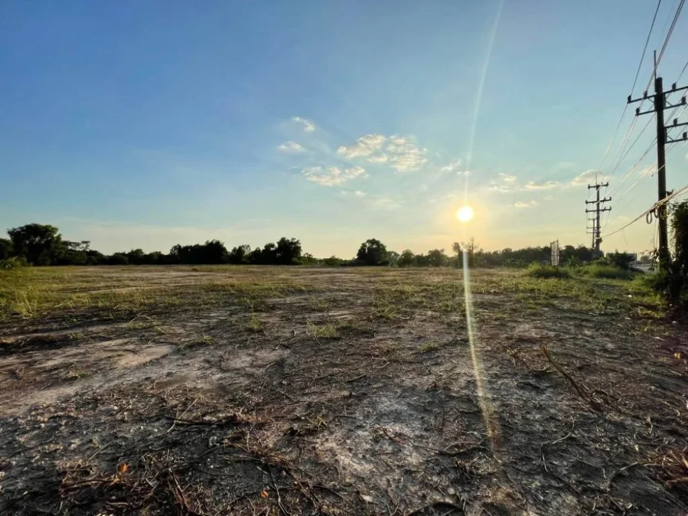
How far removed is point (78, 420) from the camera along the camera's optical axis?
6.21ft

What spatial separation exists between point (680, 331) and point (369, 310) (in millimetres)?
4168

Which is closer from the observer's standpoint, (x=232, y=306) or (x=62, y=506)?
(x=62, y=506)

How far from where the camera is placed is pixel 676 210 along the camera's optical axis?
5535 millimetres

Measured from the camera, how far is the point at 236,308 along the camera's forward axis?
560 cm

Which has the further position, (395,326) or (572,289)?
(572,289)

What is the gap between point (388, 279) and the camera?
1210cm

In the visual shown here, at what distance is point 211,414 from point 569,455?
2.00m

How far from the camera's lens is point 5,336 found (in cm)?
367

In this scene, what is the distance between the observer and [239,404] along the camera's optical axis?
2.11 m

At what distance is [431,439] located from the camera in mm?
1703

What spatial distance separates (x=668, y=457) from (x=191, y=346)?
3702 millimetres

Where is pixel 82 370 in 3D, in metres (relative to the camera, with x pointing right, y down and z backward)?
(-2.25, 0.97, -2.69)

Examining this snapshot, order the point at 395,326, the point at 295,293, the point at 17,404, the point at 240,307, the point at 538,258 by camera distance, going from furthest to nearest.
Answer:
the point at 538,258 > the point at 295,293 > the point at 240,307 > the point at 395,326 > the point at 17,404

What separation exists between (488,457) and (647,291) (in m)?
7.46

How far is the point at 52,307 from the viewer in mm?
5301

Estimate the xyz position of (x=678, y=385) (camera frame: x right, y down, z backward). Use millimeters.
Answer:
(2585, 983, -2414)

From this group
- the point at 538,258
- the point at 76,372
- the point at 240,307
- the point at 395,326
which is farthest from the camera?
the point at 538,258

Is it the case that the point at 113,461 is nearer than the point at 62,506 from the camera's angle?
No

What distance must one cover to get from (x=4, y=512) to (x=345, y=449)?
1.40 meters

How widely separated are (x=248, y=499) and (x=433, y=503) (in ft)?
2.50

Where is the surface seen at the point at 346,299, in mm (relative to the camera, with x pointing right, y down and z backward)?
(50, 891, -6637)

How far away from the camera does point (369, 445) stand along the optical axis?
5.43ft
